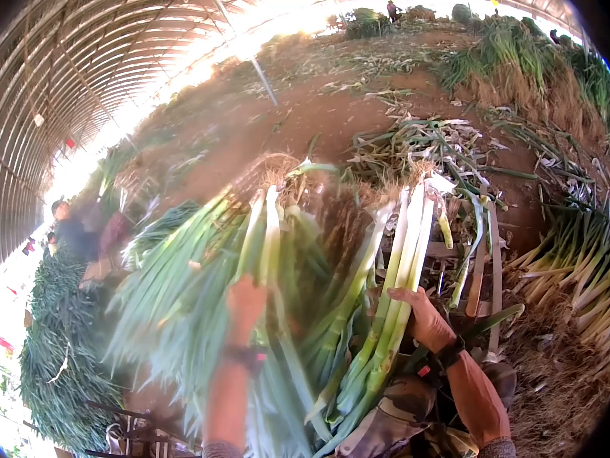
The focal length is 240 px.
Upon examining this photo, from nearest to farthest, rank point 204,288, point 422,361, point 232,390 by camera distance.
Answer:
1. point 232,390
2. point 422,361
3. point 204,288

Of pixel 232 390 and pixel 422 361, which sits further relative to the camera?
pixel 422 361

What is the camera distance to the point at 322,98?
2009mm

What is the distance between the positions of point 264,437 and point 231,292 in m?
0.367

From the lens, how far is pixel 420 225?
0.424 metres

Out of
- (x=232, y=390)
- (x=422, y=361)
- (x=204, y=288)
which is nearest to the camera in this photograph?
(x=232, y=390)

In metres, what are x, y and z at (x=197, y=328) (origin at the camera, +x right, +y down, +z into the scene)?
(-0.286, 0.267, 0.542)

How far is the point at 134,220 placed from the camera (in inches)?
79.47

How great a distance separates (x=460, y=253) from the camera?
571 millimetres

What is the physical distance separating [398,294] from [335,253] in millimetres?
317

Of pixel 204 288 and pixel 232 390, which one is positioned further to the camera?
pixel 204 288

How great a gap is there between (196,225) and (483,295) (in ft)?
3.352

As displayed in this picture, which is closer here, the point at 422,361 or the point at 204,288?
the point at 422,361

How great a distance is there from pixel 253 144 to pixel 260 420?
1926 millimetres

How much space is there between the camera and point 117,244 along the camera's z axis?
1.690m

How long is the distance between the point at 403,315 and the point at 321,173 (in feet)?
1.761

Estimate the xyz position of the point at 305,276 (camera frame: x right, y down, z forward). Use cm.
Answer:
(0.1, 13.3, 64.7)

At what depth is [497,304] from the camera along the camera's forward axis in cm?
44.0

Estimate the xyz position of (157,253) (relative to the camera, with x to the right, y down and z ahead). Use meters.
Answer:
(-0.428, 0.068, 0.586)

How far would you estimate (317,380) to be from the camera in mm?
413

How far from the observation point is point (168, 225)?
153.6 centimetres

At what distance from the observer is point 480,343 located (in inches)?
23.08

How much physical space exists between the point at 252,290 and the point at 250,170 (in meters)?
0.474
